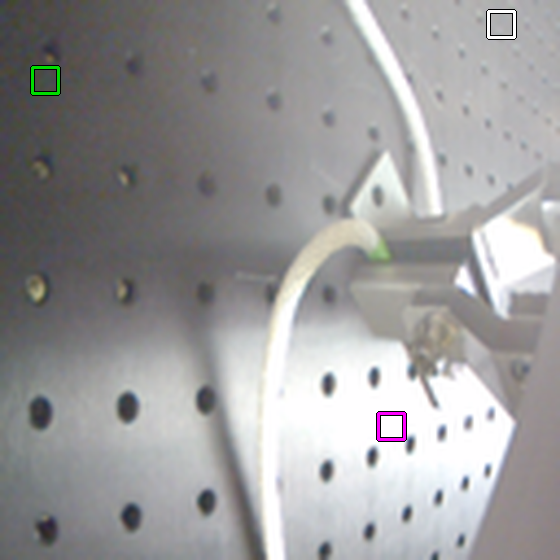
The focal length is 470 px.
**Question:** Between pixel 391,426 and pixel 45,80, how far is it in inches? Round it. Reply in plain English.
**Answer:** Roughly 6 inches in a straight line.

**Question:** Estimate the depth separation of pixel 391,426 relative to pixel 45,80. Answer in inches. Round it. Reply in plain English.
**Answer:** It's 3 inches farther away.

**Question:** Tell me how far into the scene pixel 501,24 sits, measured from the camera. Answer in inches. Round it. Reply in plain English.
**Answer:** Depth: 10 inches.

